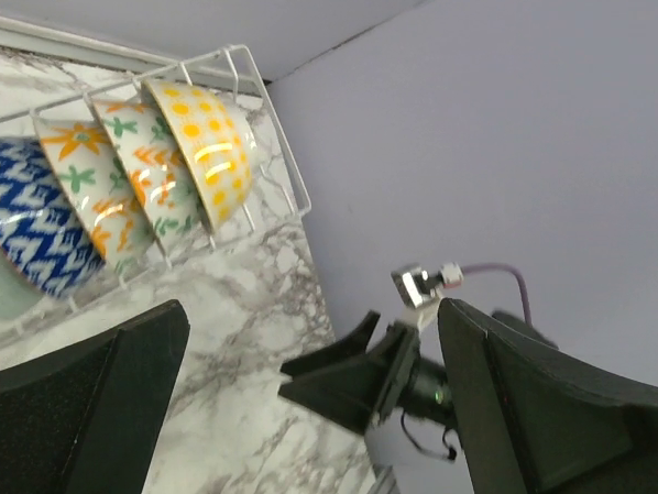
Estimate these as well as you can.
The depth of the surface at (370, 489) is 29.5 inches.
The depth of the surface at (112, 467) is 3.8 inches.
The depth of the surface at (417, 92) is 26.1 inches.
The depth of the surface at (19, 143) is 10.4 inches.
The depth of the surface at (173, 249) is 12.4 inches.
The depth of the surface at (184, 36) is 21.9 inches.
